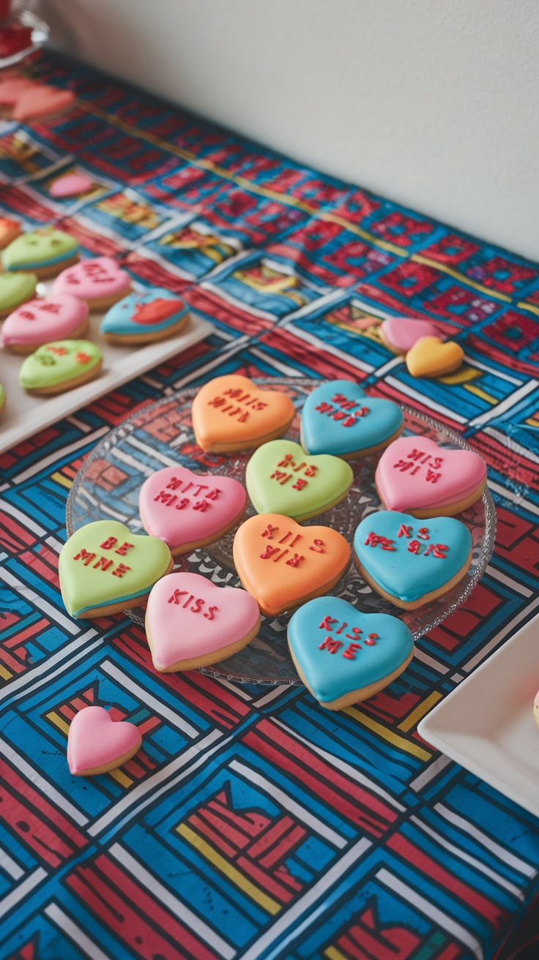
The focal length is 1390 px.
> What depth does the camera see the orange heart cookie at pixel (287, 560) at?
0.826 m
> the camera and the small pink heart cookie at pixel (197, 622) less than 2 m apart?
yes
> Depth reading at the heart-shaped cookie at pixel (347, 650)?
0.781 m
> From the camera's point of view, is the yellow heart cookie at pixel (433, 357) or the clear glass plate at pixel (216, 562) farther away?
the yellow heart cookie
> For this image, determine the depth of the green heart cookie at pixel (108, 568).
0.837 m
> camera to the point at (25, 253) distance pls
1.126 m
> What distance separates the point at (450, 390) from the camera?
1.014 m
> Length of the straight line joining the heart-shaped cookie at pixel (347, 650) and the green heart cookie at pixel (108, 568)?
0.157 m
